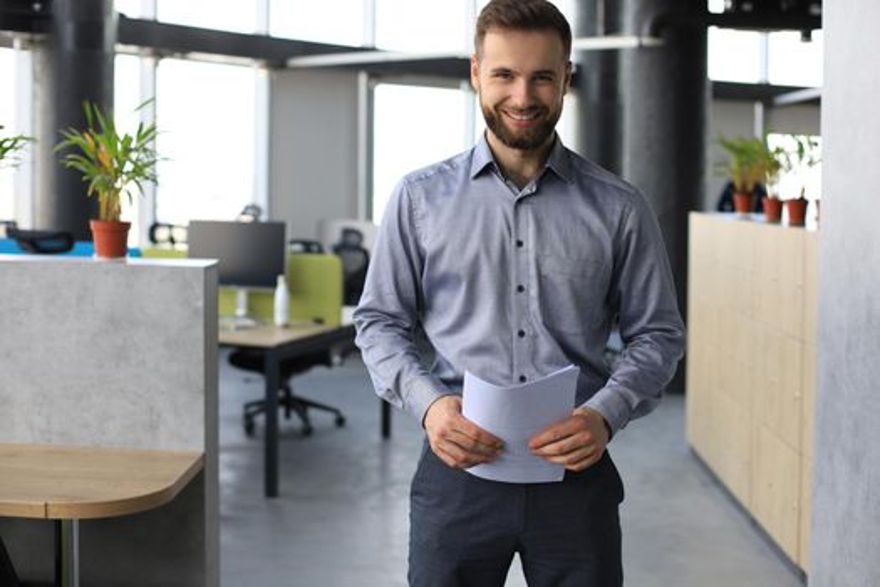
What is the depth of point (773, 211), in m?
5.812
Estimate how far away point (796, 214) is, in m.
5.430
